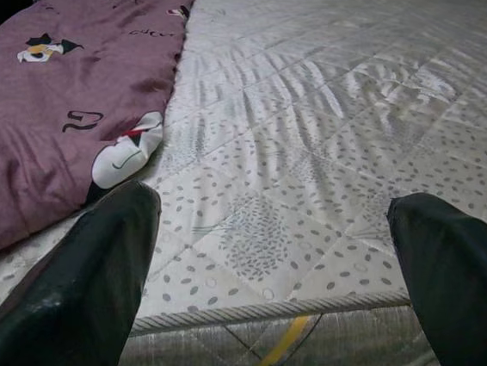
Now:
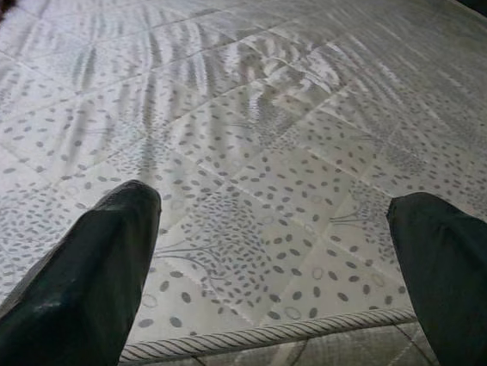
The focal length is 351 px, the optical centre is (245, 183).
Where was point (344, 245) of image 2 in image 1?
out of view
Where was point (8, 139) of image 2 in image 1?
[217, 164]
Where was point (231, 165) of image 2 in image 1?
[384, 170]
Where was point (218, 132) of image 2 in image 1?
[364, 146]
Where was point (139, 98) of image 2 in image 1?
[294, 126]
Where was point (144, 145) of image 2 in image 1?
[312, 161]
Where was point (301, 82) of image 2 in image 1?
[419, 97]
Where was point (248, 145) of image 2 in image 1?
[393, 154]
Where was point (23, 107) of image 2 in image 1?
[217, 141]
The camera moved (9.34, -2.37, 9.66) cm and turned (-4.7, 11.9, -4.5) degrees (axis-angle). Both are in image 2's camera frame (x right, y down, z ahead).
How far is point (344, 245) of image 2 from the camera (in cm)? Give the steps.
In image 1: out of view, so can't triangulate
Depth by eye: about 30.1 cm
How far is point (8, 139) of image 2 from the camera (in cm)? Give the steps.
In image 1: (217, 164)
Lens distortion: small
Corrected for the turn = (217, 164) rotated by (4.7, -11.9, 4.5) degrees = (144, 128)
Shift in x = 144 - 8 = 136 px
Pixels from centre = 144 - 245 = -101 px
Depth = (focal length * move right - pixels from centre * move ahead) / shift = (351 * 9.34 - (-101) * 9.66) / 136 = (3278.34 - (-975.66)) / 136 = 4254 / 136 = 31.3 cm
